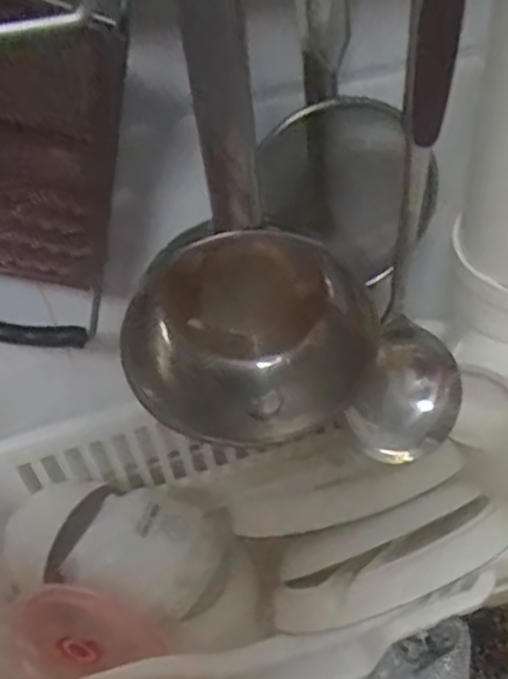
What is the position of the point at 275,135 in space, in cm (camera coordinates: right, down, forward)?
(1.4, -11.9, 44.1)

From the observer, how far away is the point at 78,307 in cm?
50.9

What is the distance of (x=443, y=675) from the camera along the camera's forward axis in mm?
527

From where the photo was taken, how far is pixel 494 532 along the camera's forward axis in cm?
46.3

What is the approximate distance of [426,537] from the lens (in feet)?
1.500

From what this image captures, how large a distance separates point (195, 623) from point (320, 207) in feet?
1.056

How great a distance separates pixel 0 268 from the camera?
0.492 m

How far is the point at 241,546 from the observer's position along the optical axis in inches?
20.77

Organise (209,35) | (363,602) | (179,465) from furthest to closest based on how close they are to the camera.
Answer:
1. (179,465)
2. (363,602)
3. (209,35)

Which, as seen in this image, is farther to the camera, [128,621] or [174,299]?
[128,621]

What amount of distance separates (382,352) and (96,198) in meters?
0.198

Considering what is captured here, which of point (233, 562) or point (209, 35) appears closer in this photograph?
point (209, 35)

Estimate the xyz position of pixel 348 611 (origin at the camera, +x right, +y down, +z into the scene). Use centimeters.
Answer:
(6.1, 17.6, 44.1)

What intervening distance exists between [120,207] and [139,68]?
0.285ft

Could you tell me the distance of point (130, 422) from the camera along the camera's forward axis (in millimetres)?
602

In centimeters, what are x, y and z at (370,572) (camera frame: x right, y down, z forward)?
(7.5, 15.2, 44.4)

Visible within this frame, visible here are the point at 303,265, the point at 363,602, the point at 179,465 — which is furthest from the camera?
the point at 179,465

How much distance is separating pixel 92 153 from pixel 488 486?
1.342ft

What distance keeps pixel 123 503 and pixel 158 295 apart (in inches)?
8.11

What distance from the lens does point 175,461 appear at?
701 millimetres

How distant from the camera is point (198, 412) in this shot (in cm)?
48.3

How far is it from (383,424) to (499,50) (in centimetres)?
23.5

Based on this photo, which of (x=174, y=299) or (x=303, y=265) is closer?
(x=174, y=299)
